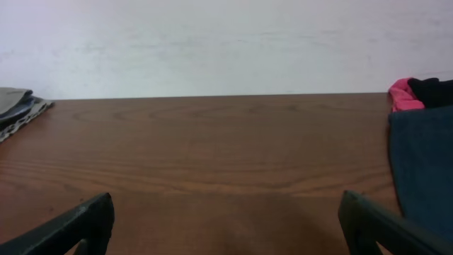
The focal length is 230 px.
**Question:** How much lateral travel brings the tool tip in line with the navy garment near x=420, y=127?
**Answer:** right: 32.2 centimetres

**Question:** Would the navy garment near x=420, y=127 remain out ahead of the end effector after it moves 20 centimetres forward?
**Answer:** yes

